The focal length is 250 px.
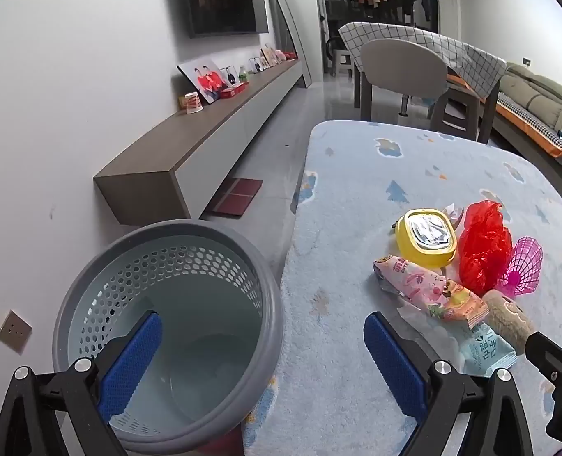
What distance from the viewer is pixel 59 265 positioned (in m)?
0.500

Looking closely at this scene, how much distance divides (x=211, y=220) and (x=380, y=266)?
2.844 ft

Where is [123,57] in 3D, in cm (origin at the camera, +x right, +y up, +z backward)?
(-53.9, 62.2, -61.0)

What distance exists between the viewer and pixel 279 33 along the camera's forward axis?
2.382m

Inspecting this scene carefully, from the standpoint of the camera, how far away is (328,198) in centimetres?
33.9

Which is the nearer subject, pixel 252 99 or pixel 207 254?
pixel 207 254

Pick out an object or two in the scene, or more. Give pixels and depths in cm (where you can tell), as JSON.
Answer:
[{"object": "wrapper", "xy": [428, 292], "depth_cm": 17.8}, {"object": "grey perforated bin", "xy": [169, 329], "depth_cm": 38.2}, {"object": "sofa", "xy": [543, 103]}, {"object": "chair", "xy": [403, 75], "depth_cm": 76.8}, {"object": "long low cabinet", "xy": [198, 144], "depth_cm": 67.2}]

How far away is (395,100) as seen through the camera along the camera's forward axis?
2.410 meters

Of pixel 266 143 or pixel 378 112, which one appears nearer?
pixel 266 143

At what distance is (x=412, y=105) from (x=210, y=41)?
7.093 feet

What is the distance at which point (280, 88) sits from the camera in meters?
1.576

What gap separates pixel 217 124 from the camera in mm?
782

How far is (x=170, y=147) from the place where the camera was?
67.1 cm

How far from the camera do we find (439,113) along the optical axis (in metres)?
1.212

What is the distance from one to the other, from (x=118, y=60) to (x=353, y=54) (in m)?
0.992

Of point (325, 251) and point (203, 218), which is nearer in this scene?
point (325, 251)

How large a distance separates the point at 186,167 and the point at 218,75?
799mm

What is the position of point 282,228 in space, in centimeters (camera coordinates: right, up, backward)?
(0.4, -0.2, -94.7)
